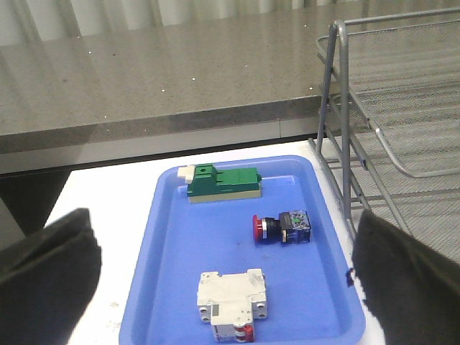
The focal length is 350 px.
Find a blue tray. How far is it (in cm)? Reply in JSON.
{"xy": [190, 238], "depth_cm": 51.0}
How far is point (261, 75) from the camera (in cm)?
72.9
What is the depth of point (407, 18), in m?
0.416
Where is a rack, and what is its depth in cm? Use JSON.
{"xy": [397, 75], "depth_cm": 52.1}
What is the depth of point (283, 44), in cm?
87.5
